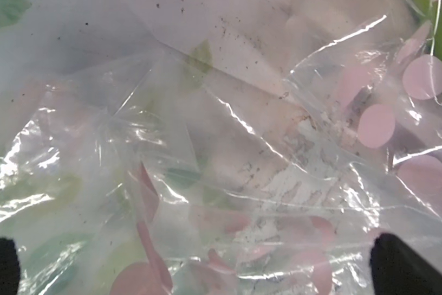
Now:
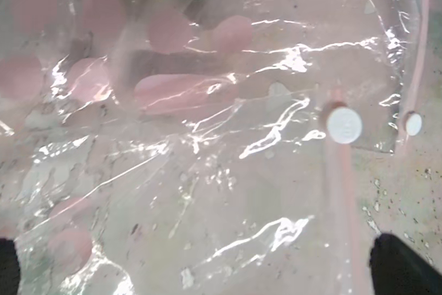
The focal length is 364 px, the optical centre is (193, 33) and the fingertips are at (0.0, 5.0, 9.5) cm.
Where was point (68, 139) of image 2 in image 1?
[321, 165]
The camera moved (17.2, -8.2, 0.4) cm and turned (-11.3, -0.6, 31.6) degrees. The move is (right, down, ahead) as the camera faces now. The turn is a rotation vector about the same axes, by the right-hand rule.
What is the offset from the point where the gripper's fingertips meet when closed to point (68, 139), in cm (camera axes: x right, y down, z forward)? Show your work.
In image 1: (321, 165)
Lens distortion: small
Corrected for the turn = (321, 165) rotated by (11.3, 0.6, -31.6) degrees = (351, 8)
Parallax in x = 351 - 68 = 283 px
Pixels from centre = 351 - 193 = 158 px
Depth = (focal length × move right - pixels from centre × move ahead) / parallax = (364 × 17.2 - 158 × 0.4) / 283 = (6260.8 - 63.2) / 283 = 6197.6 / 283 = 21.9 cm
Right of the camera ≈ -7.5 cm
Down from the camera ≈ 5.9 cm
From the fingertips = (right, down, depth) - fingertips = (-7.5, 5.9, 21.9) - (0.0, 5.0, 9.5) = (-7.5, 0.9, 12.4) cm
Would the fingertips close on that exact spot? no
